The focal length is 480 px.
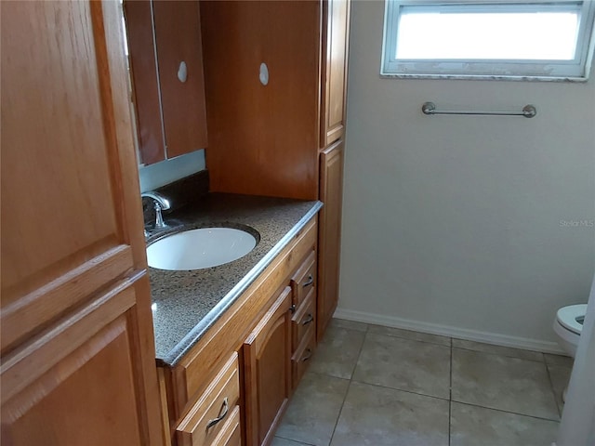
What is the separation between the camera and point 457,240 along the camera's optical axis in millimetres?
2430

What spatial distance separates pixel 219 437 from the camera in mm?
1280

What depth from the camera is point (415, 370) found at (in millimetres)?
2322

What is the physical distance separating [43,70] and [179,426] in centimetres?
80

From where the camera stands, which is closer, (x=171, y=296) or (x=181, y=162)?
(x=171, y=296)

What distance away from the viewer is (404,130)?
2.33 meters

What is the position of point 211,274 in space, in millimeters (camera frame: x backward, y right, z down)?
(-1325, -239, 143)

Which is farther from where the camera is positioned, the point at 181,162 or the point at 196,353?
the point at 181,162

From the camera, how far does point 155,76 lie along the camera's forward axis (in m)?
1.66

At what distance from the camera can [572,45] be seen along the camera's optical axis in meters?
2.11

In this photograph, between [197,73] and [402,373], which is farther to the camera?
[402,373]

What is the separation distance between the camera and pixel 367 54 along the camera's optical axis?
89.7 inches

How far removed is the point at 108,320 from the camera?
0.77 meters

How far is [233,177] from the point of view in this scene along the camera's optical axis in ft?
6.99

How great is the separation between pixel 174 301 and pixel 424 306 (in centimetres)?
176

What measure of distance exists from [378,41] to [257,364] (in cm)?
159

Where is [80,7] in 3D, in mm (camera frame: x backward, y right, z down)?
(-645, -293, -291)

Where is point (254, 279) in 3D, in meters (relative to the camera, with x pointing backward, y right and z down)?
(-1.32, -0.12, 0.16)

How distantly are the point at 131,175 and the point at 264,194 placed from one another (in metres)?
1.34

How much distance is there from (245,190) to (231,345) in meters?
0.97

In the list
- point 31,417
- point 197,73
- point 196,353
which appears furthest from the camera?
point 197,73

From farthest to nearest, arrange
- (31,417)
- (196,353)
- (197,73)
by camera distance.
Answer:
(197,73), (196,353), (31,417)

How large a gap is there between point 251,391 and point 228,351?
0.83ft
